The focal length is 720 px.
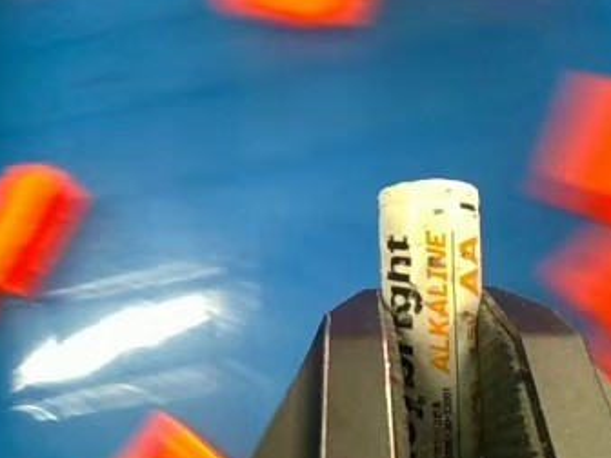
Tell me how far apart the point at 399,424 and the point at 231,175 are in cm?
12.6

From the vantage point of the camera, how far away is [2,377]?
0.560 feet

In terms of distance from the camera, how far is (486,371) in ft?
0.28

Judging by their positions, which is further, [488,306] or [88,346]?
[88,346]

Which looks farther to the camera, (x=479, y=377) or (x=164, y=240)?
(x=164, y=240)

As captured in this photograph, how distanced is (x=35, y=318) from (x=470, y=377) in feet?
0.40

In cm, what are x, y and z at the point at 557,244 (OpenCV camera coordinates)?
(5.6, 0.4, 15.9)

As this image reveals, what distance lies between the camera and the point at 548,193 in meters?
0.16

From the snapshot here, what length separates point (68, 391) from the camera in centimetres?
16.8

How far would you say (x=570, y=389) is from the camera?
69 mm

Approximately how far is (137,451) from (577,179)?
0.12 m

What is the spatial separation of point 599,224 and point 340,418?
0.365ft

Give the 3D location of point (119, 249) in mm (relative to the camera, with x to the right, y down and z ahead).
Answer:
(-47, 5, 181)

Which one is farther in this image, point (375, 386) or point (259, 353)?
point (259, 353)

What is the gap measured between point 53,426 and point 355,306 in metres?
0.11

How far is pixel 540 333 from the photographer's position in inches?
3.04

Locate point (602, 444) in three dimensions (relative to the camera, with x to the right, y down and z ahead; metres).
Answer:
(0.027, 0.020, 0.064)

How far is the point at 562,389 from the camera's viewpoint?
69 millimetres

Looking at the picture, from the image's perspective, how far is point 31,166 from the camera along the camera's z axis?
19.2 cm

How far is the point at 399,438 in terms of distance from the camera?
66 mm

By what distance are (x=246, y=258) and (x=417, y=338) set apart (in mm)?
94
